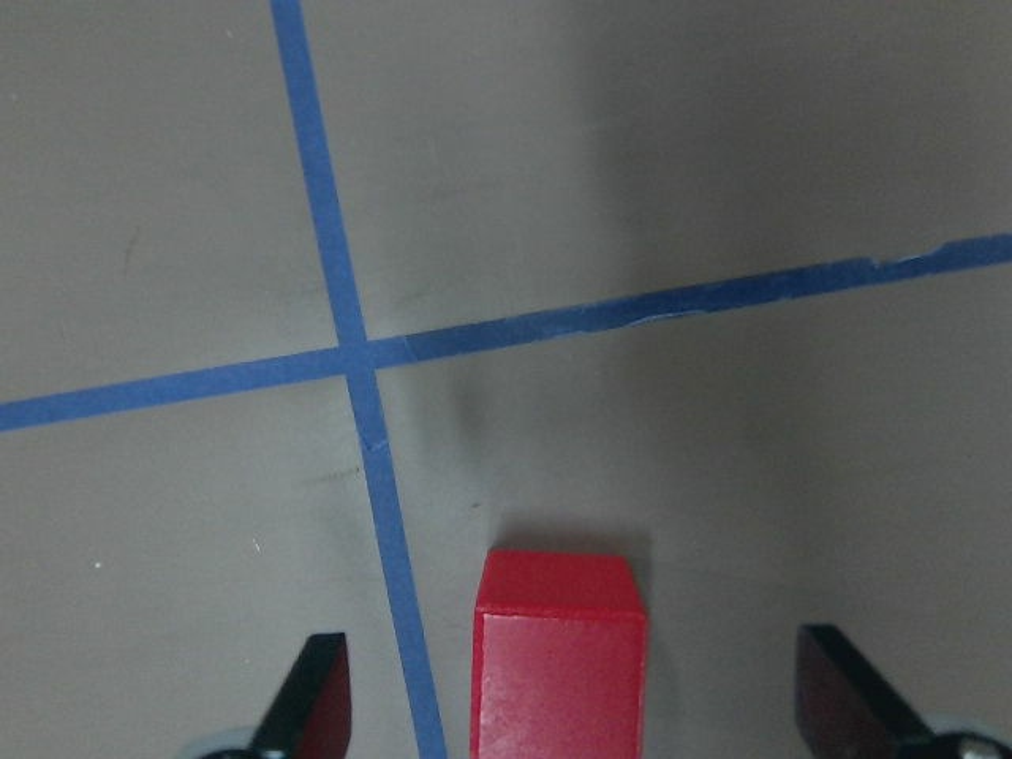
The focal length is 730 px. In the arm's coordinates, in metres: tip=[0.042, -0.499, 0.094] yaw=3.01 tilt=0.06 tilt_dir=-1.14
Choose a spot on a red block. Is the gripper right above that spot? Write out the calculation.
Red block: at (560, 617)
Spot straight below the gripper: (556, 531)
Error right in the picture: about 0.000 m
Error up in the picture: about -0.012 m
Picture right, in the arm's axes = (cos(yaw), sin(yaw)) = (cos(3.01), sin(3.01)) = (-0.991, 0.131)
Picture up, in the arm's axes = (-sin(yaw), cos(yaw)) = (-0.131, -0.991)
Move = error right * picture right + error up * picture up = 0.000 * (-0.991, 0.131) + (-0.012) * (-0.131, -0.991) = (0.002, 0.012) m
Goal = tip + move = (0.042, -0.499) + (0.002, 0.012) = (0.044, -0.487) m
Length of the move = sqrt(0.002^2 + 0.012^2) = 0.012 m
Lined up (within 0.02 m)? 0.012 < 0.02, so yes
